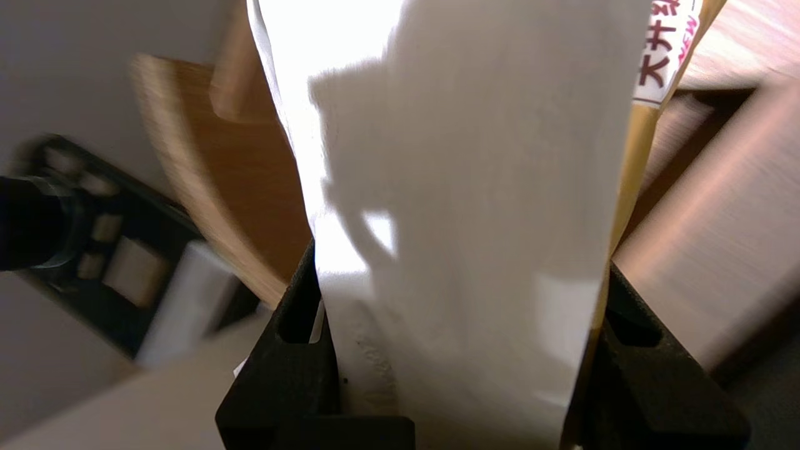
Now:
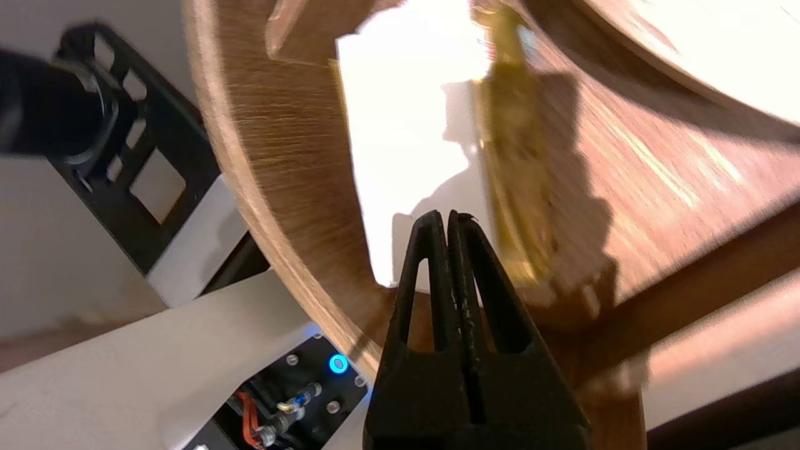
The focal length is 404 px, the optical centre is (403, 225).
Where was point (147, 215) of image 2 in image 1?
[124, 302]
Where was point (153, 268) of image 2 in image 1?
[139, 350]
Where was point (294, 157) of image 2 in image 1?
[260, 202]
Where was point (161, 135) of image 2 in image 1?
[128, 221]
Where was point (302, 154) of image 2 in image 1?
[266, 199]
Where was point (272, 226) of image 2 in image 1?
[251, 262]
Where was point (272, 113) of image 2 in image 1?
[233, 167]
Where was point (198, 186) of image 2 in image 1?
[172, 260]
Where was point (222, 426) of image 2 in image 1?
out of view
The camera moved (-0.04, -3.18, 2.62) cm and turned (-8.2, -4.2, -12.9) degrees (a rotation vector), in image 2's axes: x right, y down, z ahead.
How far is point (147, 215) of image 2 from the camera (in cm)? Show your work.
In image 1: (124, 302)
Lens distortion: small
Corrected for the turn = (124, 302) rotated by (8.2, 4.2, 12.9) degrees = (164, 184)
Shift in y = 184 − 215 = -31 px
Pixels from centre = 184 − 225 = -41 px
Depth = (focal length × move down − pixels from centre × move ahead) / shift = (404 × (-3.18) − (-41) × 2.62) / (-31) = (-1284.72 − (-107.42)) / (-31) = -1177.3 / (-31) = 38.0 cm
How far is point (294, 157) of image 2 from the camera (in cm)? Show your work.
In image 1: (260, 202)
Lens distortion: small
Corrected for the turn = (260, 202) rotated by (8.2, 4.2, 12.9) degrees = (305, 116)
Shift in y = 116 − 157 = -41 px
Pixels from centre = 116 − 225 = -109 px
Depth = (focal length × move down − pixels from centre × move ahead) / shift = (404 × (-3.18) − (-109) × 2.62) / (-41) = (-1284.72 − (-285.58)) / (-41) = -999.14 / (-41) = 24.4 cm
